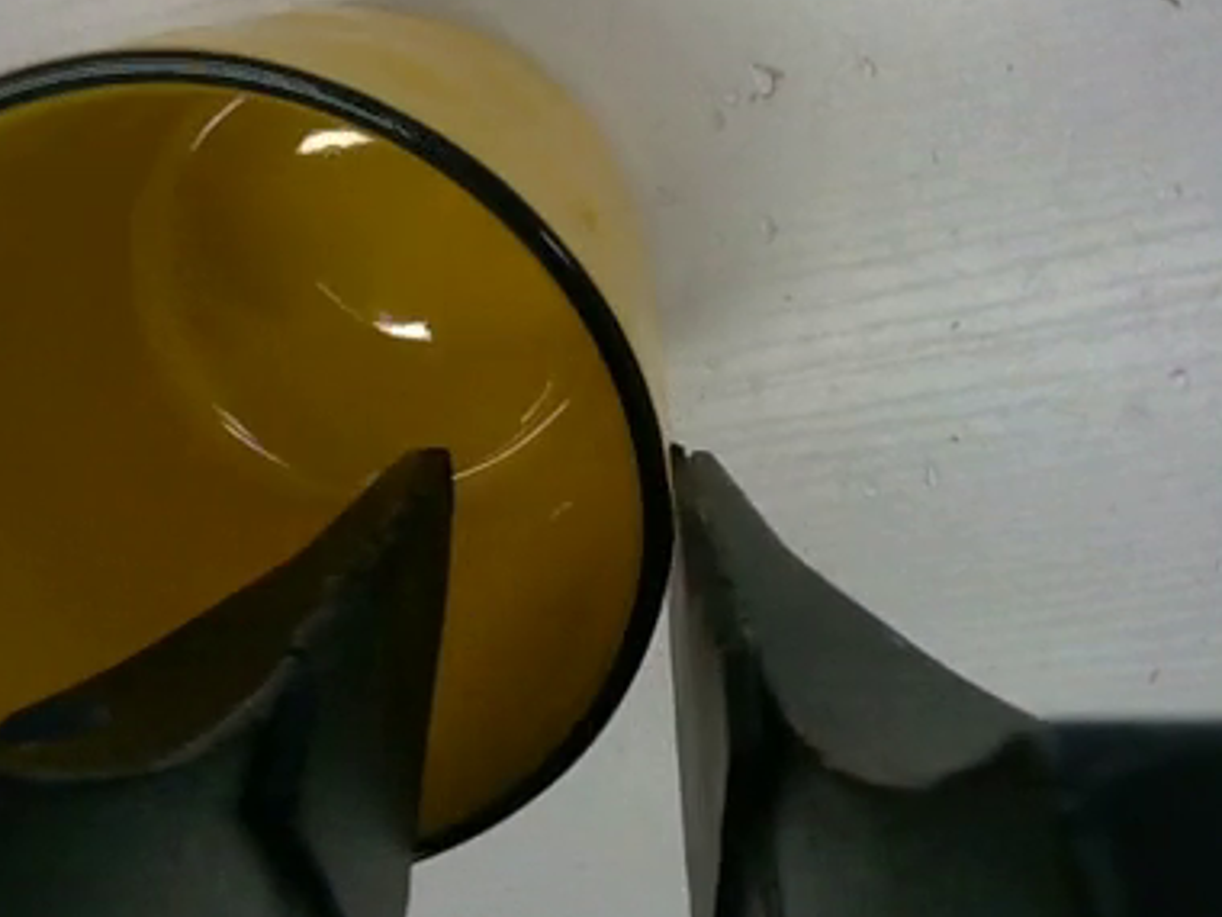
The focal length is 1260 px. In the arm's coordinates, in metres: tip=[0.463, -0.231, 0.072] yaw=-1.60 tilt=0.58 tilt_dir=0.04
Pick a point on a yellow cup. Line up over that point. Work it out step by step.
Yellow cup: pixel (130, 310)
Spot straight below the gripper: (574, 403)
Error right in the picture ≈ -0.063 m
Error up in the picture ≈ 0.016 m
Picture right, in the arm's axes = (cos(yaw), sin(yaw)) = (cos(-1.60), sin(-1.60)) = (-0.029, -1.000)
Picture up, in the arm's axes = (-sin(yaw), cos(yaw)) = (1.000, -0.029)
Move = error right × picture right + error up × picture up = -0.063 × (-0.029, -1.000) + 0.016 × (1.000, -0.029) = (0.018, 0.063) m
Goal = tip + move = (0.463, -0.231) + (0.018, 0.063) = (0.481, -0.168) m
Length of the move = √(0.018² + 0.063²) = 0.066 m
Lined up before moving (within 0.02 m)? 0.066 ≥ 0.02, so no
